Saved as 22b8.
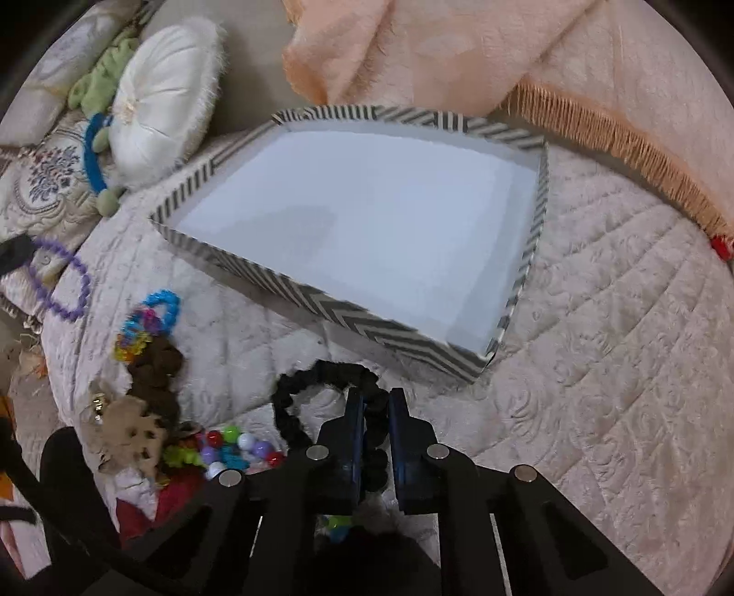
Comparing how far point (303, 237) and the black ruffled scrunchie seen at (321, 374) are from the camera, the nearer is the black ruffled scrunchie seen at (321, 374).
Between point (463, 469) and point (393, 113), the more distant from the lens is point (393, 113).
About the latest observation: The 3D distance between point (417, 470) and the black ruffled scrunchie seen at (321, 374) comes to 0.08 metres.
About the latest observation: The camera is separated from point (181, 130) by 0.30 metres.
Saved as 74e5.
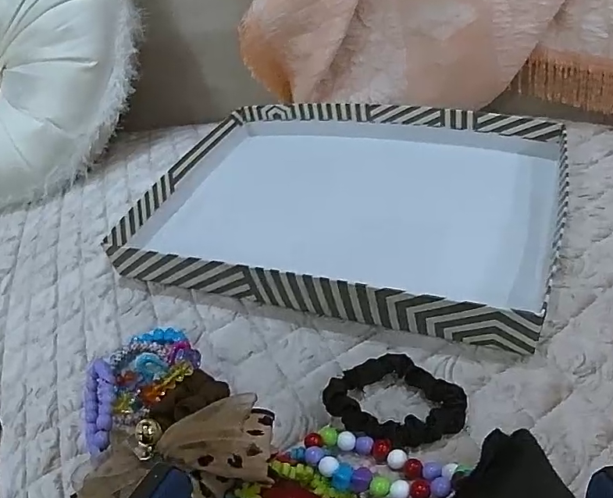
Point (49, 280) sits 0.42 metres from the camera.
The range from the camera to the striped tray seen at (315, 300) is 0.29 metres.
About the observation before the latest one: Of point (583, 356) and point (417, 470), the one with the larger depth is point (583, 356).
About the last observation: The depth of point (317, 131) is 0.48 metres.
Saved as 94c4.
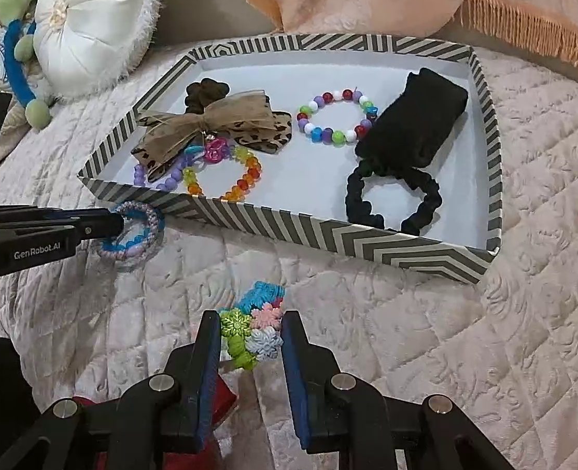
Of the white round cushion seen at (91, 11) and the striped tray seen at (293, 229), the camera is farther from the white round cushion.
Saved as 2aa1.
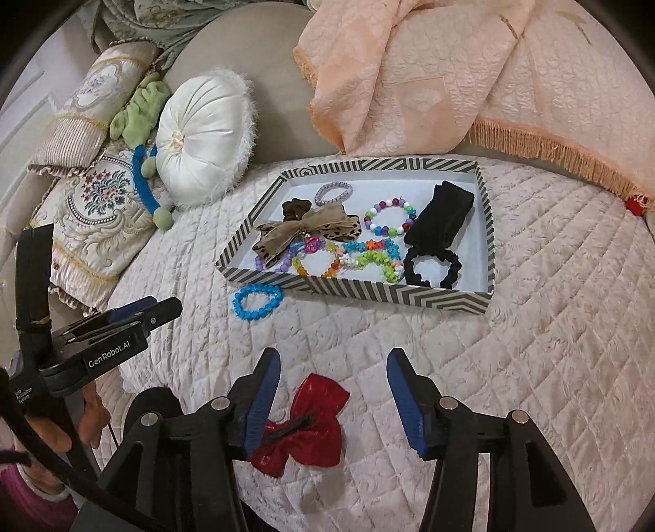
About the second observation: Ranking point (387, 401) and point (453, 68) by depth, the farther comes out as point (453, 68).
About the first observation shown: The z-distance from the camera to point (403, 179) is 0.21 metres.
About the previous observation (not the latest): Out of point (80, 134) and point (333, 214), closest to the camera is point (333, 214).
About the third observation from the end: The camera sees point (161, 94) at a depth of 0.65 metres.
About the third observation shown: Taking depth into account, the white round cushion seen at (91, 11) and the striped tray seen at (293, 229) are 0.51 metres apart.
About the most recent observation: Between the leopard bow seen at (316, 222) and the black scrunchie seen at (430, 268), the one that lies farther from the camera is the leopard bow.
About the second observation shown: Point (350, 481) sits 0.19 metres from the camera.
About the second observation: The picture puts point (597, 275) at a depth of 0.27 metres.
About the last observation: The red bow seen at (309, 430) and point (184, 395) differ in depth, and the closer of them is the red bow seen at (309, 430).
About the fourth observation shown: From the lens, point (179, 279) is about 0.40 metres away.
